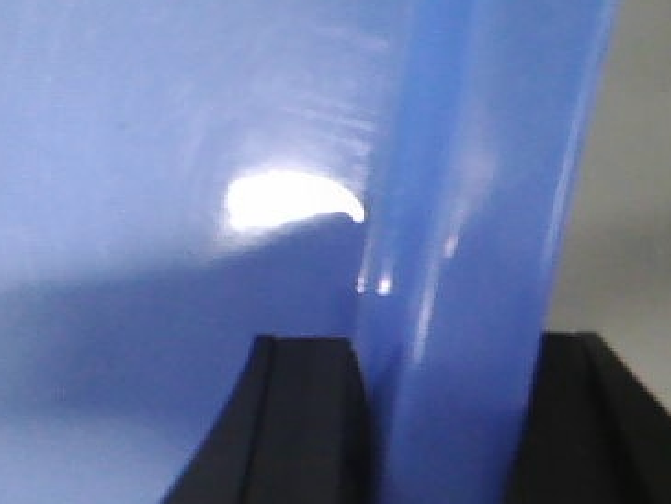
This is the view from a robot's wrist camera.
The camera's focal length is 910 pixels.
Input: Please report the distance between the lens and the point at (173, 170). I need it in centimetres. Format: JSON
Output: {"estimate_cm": 14.2}
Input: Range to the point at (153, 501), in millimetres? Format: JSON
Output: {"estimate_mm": 156}
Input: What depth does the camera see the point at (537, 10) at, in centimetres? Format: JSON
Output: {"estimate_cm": 8.8}
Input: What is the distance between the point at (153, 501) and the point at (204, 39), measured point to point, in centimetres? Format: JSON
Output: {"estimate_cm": 7.5}
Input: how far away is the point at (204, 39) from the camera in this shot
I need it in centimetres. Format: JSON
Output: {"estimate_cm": 13.8}
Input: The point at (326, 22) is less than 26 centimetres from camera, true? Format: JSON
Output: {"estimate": true}
